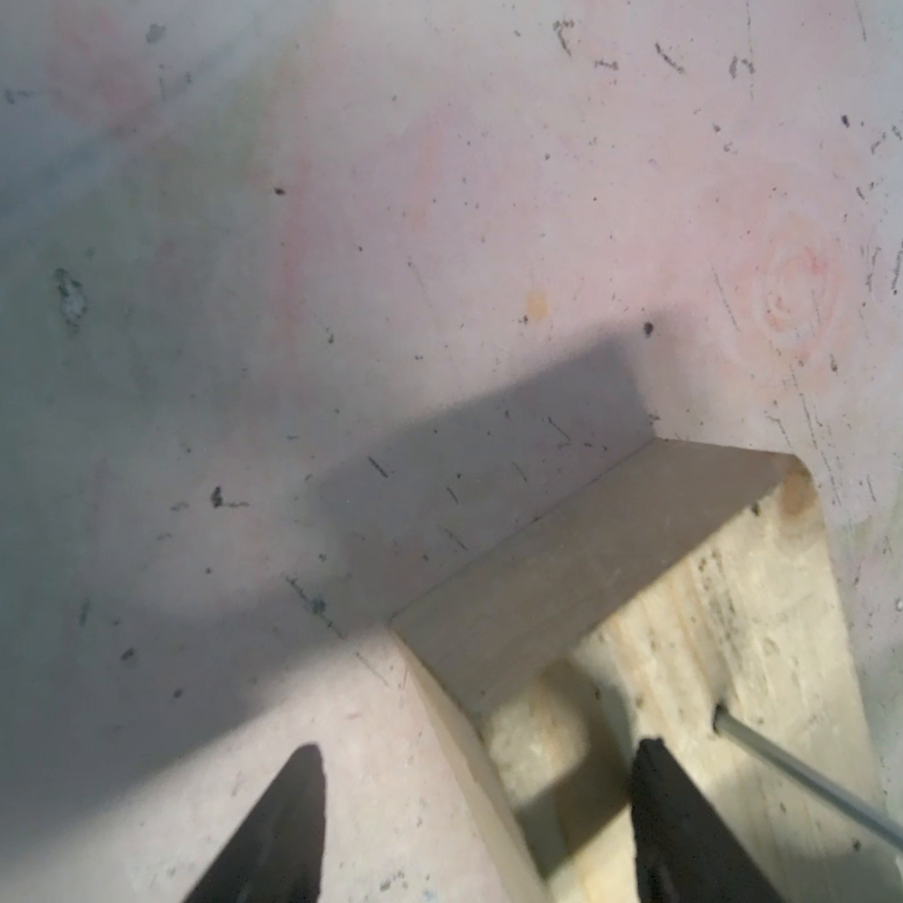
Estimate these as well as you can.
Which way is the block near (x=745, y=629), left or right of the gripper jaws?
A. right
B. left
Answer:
A
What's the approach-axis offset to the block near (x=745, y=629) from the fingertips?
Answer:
15 mm.
